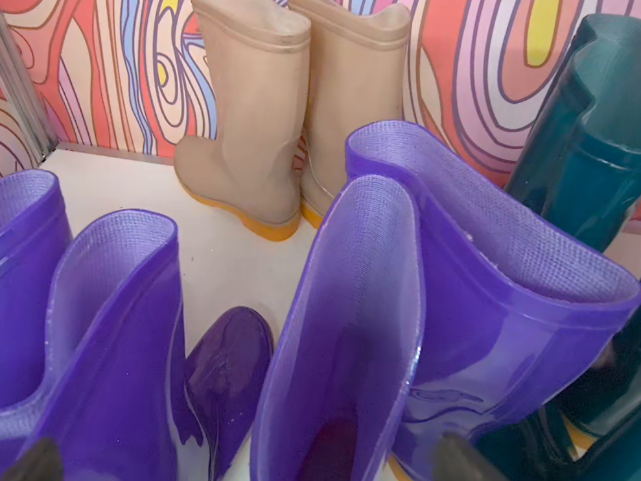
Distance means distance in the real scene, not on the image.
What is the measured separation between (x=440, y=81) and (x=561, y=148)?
0.284m

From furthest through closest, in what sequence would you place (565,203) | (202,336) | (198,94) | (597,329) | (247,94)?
(198,94) → (202,336) → (247,94) → (565,203) → (597,329)

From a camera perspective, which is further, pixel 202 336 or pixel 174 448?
pixel 202 336

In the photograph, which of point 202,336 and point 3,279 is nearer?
point 3,279

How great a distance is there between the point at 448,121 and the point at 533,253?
409mm

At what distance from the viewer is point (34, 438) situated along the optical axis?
15.5 cm

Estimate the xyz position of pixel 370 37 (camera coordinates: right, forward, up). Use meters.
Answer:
(0.039, 0.371, 0.161)

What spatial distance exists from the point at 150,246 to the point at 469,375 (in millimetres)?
183

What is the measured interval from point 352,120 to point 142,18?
13.79 inches

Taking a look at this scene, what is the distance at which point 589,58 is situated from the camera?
32.2 cm

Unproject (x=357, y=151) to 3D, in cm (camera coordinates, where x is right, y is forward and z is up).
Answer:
(2.0, 27.5, 5.2)

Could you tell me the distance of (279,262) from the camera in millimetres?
558

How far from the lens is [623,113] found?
0.283 metres

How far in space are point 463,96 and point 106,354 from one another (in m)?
0.514

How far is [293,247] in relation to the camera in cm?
57.3

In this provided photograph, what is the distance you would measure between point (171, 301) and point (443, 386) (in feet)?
0.543

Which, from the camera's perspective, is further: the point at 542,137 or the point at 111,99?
the point at 111,99

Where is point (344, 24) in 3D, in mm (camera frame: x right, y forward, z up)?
(18, 385, 180)

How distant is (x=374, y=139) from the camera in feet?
0.919

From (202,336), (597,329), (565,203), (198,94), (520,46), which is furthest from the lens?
(198,94)

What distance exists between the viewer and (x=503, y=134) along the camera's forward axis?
59.2 centimetres

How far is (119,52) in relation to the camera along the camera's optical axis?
1.964 feet

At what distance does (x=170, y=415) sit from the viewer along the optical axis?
0.259m
